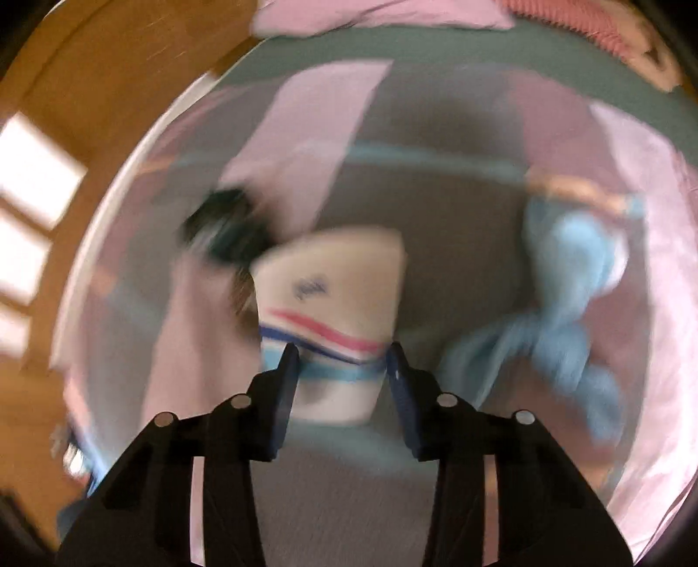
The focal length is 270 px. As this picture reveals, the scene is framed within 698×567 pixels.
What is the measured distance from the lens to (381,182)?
193mm

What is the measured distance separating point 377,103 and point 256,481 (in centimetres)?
34.6

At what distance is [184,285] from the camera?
8.32 inches

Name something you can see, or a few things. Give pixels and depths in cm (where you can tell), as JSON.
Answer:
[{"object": "striped bedspread", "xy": [340, 501], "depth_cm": 12.4}, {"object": "white paper cup", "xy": [331, 300], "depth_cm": 11.9}, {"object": "green sheet", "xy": [392, 44]}, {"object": "crumpled blue wrapper", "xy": [567, 271], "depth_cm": 9.6}]

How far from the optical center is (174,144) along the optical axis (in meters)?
0.332

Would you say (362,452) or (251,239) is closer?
(362,452)

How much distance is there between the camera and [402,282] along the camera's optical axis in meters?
0.163

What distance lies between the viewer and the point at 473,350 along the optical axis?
13.7 centimetres

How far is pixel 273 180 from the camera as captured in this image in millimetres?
223

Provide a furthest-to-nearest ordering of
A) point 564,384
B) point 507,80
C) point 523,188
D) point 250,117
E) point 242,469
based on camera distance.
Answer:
point 250,117 > point 507,80 > point 523,188 > point 564,384 > point 242,469

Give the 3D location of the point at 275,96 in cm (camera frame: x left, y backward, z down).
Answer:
(9.4, -28.8, -25.1)

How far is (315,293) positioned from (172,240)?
0.701ft

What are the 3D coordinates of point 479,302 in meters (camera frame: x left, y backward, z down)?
(-0.079, -0.146, 0.012)

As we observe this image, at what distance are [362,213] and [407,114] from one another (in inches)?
4.79

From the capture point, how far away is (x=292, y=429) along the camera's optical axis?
0.488 ft

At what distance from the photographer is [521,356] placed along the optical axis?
0.128 metres

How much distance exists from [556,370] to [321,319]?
133mm

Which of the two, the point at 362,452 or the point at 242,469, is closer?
the point at 242,469
